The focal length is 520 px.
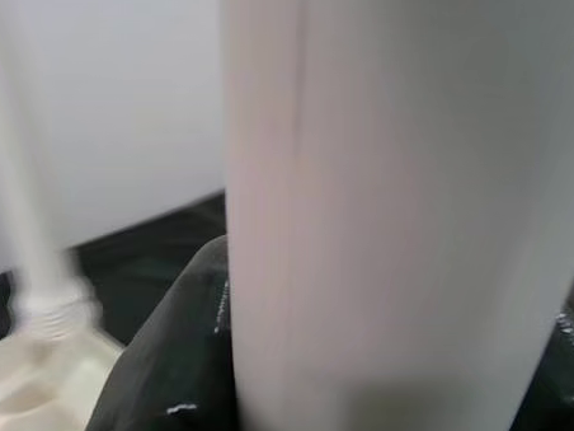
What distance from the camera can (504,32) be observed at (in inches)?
1.77

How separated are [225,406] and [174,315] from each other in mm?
13

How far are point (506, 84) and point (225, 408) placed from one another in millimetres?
45

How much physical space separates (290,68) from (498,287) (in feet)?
0.108

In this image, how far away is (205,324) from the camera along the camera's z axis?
0.203 ft

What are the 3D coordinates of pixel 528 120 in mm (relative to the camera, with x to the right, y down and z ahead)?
(23, -9, 48)

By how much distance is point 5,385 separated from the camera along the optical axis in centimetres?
38.1

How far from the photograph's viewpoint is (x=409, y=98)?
1.92 inches

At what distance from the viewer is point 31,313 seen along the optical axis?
0.375 meters

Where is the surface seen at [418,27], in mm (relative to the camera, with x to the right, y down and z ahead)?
(12, -17, 46)

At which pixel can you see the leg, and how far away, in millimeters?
[398, 163], 52 millimeters

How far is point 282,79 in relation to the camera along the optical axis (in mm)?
52

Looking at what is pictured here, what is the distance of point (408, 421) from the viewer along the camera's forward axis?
0.178ft

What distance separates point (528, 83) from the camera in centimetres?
4.7
